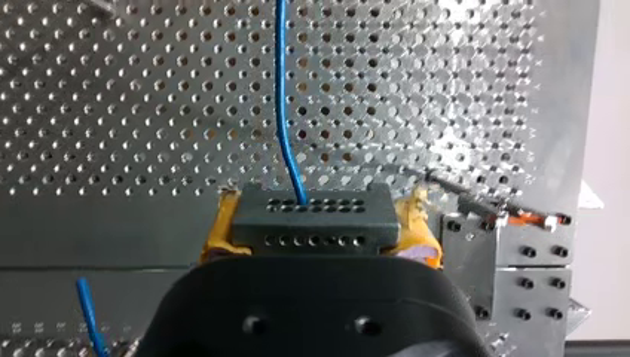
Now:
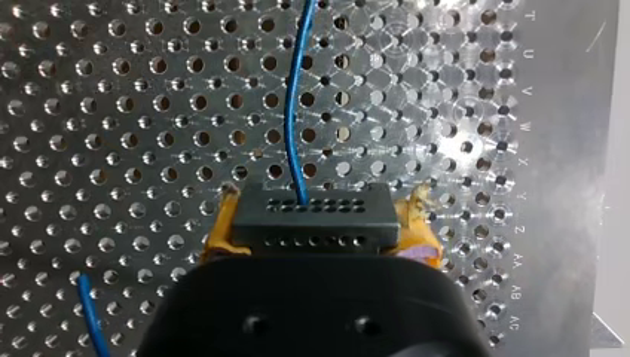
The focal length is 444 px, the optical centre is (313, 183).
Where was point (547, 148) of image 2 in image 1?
[551, 78]
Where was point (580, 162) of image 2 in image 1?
[572, 89]
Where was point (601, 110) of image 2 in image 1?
[586, 54]
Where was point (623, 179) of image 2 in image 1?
[601, 103]
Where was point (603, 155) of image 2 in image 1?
[588, 84]
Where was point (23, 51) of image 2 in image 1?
out of view
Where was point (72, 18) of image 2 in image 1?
out of view
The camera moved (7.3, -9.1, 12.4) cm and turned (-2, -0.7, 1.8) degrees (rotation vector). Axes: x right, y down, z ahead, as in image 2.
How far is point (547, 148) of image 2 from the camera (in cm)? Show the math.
In image 1: (551, 78)
Lens distortion: small
With the camera's turn undone = (551, 78) rotated by (2, 0.7, -1.8) degrees = (557, 53)
Shift in y = 53 − 148 = -95 px
Pixels from centre = 53 − 183 = -130 px
Depth = (focal length × move down − pixels from centre × move ahead) ÷ shift = (444 × (-9.1) − (-130) × 12.4) ÷ (-95) = (-4040.4 − (-1612)) ÷ (-95) = -2428.4 ÷ (-95) = 25.6 cm
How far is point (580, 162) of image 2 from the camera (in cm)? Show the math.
In image 1: (572, 89)
Lens distortion: small
With the camera's turn undone = (572, 89) rotated by (2, 0.7, -1.8) degrees = (578, 64)
Shift in y = 64 − 162 = -98 px
Pixels from centre = 64 − 183 = -119 px
Depth = (focal length × move down − pixels from centre × move ahead) ÷ shift = (444 × (-9.1) − (-119) × 12.4) ÷ (-98) = (-4040.4 − (-1475.6)) ÷ (-98) = -2564.8 ÷ (-98) = 26.2 cm
